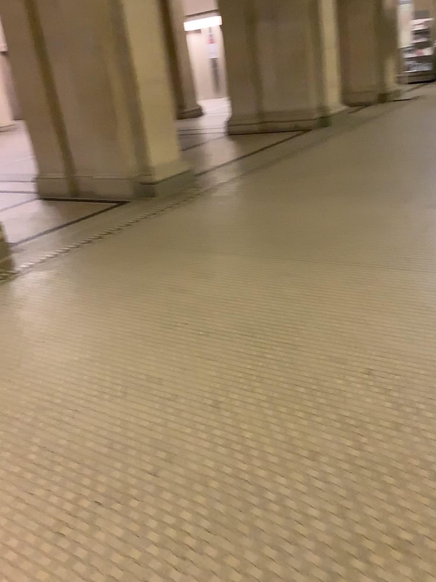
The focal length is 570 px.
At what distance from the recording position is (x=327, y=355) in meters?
2.64

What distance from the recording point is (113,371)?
2.78 metres

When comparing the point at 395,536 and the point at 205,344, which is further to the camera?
the point at 205,344

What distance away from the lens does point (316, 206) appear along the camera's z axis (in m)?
4.96

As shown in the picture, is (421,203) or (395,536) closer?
(395,536)

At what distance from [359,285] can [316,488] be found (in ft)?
5.53

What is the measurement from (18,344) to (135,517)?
168 centimetres

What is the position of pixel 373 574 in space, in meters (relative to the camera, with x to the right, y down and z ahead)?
(0.42, 0.76, 1.53)

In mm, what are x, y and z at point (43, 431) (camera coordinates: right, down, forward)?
(-727, 583, 2386)

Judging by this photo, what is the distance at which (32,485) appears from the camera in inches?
81.4

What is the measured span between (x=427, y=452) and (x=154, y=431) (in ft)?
3.34

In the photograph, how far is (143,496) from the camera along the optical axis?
76.4 inches

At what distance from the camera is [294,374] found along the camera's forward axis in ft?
8.30

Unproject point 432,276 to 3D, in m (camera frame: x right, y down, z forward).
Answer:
(1.23, -0.08, 3.29)

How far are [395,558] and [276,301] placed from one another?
1.84 m

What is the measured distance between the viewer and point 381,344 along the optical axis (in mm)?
2655

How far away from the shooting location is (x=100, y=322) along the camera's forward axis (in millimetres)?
3343

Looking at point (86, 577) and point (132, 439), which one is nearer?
point (86, 577)

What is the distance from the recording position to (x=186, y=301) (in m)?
3.46

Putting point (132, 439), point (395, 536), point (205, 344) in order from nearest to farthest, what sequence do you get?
point (395, 536), point (132, 439), point (205, 344)

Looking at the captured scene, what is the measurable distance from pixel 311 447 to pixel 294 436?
9 centimetres

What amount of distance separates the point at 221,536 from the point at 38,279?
2957 millimetres

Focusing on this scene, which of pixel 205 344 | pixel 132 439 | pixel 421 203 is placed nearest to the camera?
pixel 132 439
